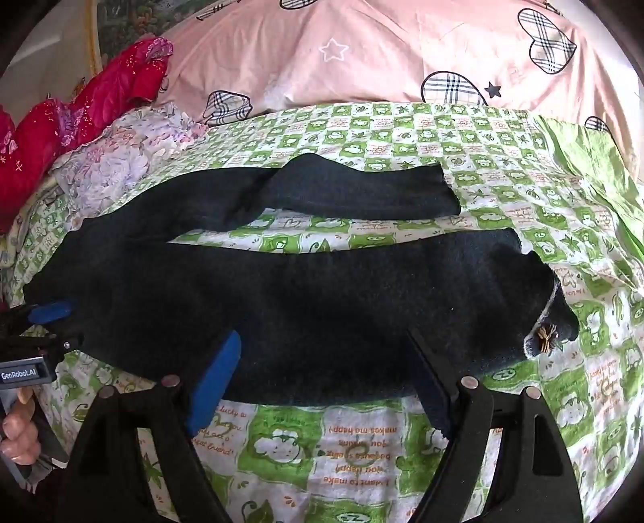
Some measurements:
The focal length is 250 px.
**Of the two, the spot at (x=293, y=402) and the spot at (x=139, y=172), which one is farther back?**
the spot at (x=139, y=172)

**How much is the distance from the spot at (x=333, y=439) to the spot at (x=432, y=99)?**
61.8 centimeters

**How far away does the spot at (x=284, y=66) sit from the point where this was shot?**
43.5 centimeters

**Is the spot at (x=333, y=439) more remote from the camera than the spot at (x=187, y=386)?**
yes

